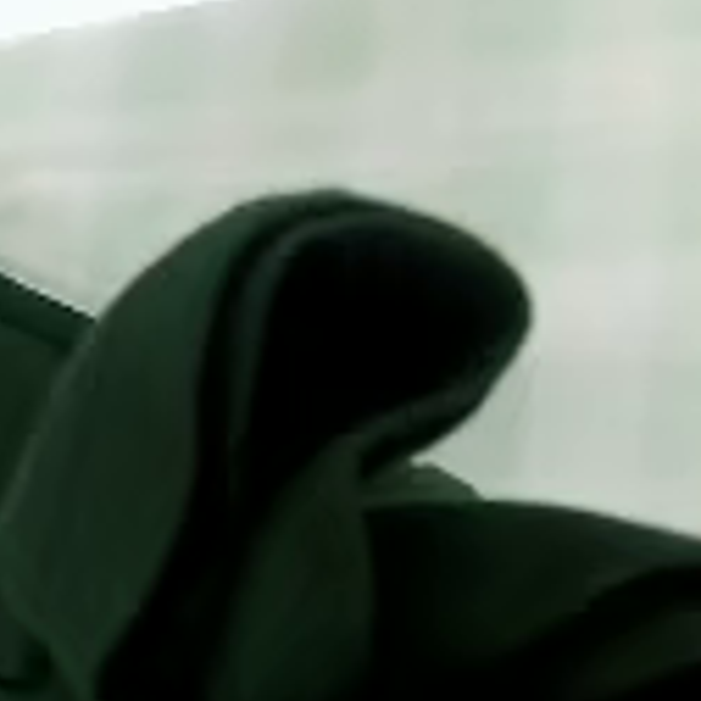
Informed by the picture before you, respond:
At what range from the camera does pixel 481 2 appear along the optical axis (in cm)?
49.0

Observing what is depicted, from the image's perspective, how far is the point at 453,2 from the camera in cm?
49.5

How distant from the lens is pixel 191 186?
0.515 m

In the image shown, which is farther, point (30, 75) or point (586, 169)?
point (30, 75)

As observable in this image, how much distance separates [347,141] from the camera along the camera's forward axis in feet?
1.622

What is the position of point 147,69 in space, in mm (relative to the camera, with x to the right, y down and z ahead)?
(-86, -119, 540)

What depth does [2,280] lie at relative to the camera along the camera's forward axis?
529 mm

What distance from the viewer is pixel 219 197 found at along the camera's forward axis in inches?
20.03

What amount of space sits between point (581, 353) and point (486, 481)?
0.175 ft

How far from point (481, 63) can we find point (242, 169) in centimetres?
10.0

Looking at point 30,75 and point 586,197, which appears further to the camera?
point 30,75

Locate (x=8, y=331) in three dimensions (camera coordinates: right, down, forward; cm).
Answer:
(-14.0, -0.8, 51.4)

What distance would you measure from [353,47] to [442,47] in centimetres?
3.7

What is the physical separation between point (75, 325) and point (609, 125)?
0.216m

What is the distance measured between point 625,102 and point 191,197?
170 mm

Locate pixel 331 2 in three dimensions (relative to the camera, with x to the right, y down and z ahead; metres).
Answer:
(-0.008, -0.138, 0.516)

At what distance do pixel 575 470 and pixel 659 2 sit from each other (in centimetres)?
16.8

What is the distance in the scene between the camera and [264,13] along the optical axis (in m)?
0.526

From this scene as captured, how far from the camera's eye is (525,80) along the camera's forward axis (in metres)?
0.474

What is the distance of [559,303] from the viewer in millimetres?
445

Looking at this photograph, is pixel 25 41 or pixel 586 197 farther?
pixel 25 41
